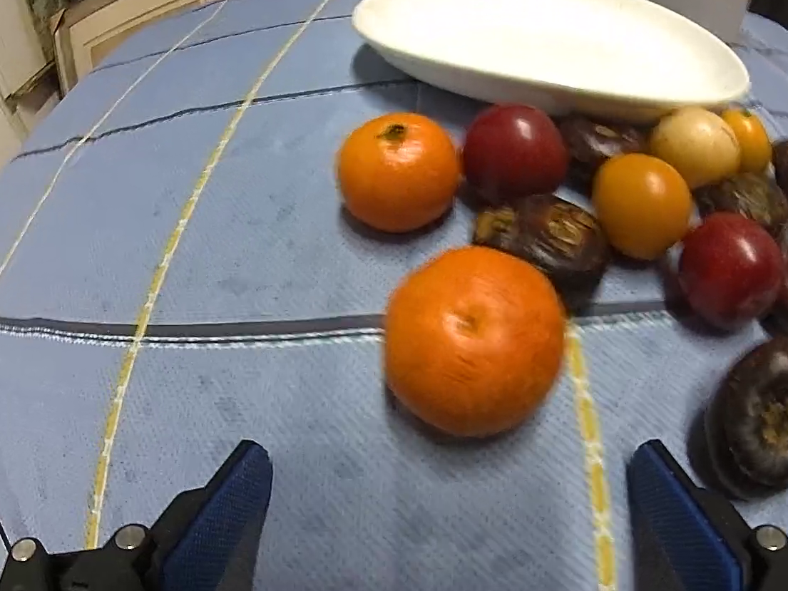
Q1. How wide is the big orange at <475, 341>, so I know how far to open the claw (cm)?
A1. 4.2 cm

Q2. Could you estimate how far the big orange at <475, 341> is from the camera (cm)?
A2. 9.3 cm

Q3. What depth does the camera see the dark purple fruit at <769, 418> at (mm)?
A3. 94 mm

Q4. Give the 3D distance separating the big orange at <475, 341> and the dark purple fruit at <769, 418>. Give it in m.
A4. 0.084 m

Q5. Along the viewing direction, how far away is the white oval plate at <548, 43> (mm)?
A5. 257 mm

